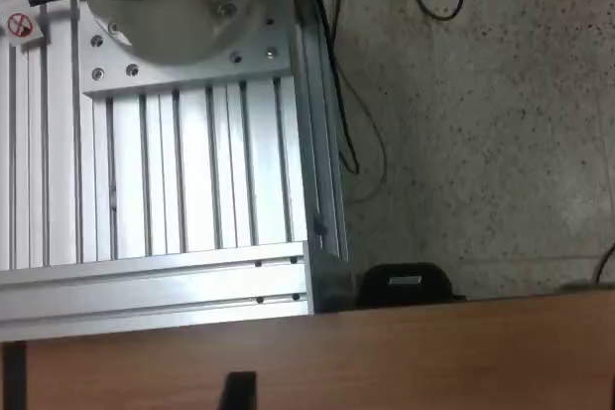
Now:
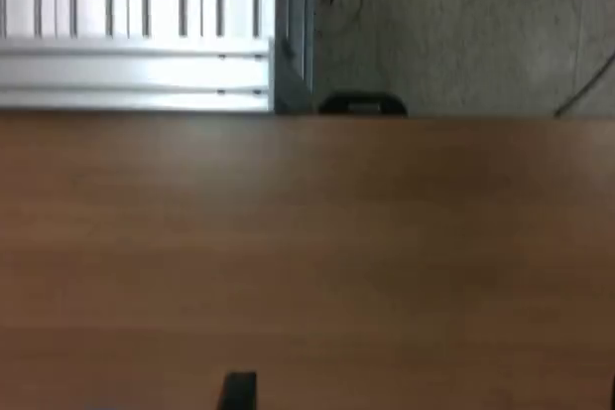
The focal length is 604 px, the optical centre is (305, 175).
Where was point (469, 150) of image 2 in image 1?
[525, 330]
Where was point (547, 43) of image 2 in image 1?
[578, 187]
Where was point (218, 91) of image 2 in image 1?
[257, 299]
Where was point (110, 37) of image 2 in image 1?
[150, 257]
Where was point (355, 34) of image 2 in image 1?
[384, 197]
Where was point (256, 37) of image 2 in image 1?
[289, 240]
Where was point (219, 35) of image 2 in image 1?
[254, 243]
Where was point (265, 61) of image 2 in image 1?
[301, 263]
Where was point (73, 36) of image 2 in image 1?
[114, 259]
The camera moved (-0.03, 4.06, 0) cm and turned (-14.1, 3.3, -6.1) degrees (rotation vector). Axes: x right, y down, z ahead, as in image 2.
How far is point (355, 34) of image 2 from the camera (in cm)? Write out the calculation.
Same point in image 1: (384, 197)
Lens distortion: small
Without the rotation = (384, 197) rotated by (14.1, -3.3, 6.1) degrees = (355, 54)
Shift in y = 54 − 34 = 20 px
Pixels from centre = 54 − 175 = -121 px
Depth = (focal length × move down − pixels from centre × move ahead) ÷ shift = (604 × 4.06 − (-121) × 0) ÷ 20 = (2452.24 − 0) ÷ 20 = 2452.24 ÷ 20 = 122.6 cm
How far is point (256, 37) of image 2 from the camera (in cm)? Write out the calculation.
Same point in image 1: (289, 240)
Lens distortion: small
Without the rotation = (289, 240) rotated by (14.1, -3.3, 6.1) degrees = (255, 87)
Shift in y = 87 − 37 = 50 px
Pixels from centre = 87 − 175 = -88 px
Depth = (focal length × move down − pixels from centre × move ahead) ÷ shift = (604 × 4.06 − (-88) × 0) ÷ 50 = (2452.24 − 0) ÷ 50 = 2452.24 ÷ 50 = 49.0 cm
